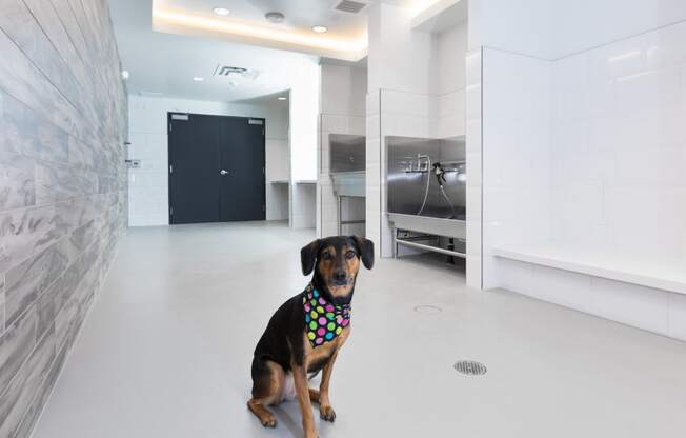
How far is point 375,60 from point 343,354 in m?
3.38

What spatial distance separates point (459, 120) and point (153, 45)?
12.1 ft

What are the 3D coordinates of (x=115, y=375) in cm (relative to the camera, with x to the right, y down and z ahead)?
(-93, 63, 172)

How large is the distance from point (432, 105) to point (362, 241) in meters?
3.71

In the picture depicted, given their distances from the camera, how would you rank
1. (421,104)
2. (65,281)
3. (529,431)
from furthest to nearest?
(421,104)
(65,281)
(529,431)

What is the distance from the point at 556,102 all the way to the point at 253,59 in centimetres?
385

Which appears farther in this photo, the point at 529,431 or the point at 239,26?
the point at 239,26

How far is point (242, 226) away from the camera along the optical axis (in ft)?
25.0

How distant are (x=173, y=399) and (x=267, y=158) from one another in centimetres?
770

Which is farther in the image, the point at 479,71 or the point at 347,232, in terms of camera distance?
the point at 347,232

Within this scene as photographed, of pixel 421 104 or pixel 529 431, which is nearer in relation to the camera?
pixel 529 431

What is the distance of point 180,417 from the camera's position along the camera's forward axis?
140 centimetres

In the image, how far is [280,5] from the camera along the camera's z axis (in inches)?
174

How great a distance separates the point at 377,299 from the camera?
9.32ft

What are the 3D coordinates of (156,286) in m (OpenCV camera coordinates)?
(-1.42, 0.51, 3.22)

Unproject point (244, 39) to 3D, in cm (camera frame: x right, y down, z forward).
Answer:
(-118, -215, 507)

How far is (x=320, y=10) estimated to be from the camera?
4535 millimetres

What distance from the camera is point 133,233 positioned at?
6.79m

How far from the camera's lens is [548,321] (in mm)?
2375

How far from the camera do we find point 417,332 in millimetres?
2199

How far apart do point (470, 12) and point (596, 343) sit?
94.2 inches

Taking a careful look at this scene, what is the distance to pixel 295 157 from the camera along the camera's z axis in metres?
7.37

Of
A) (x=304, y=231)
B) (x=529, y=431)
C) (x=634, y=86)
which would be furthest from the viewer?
(x=304, y=231)
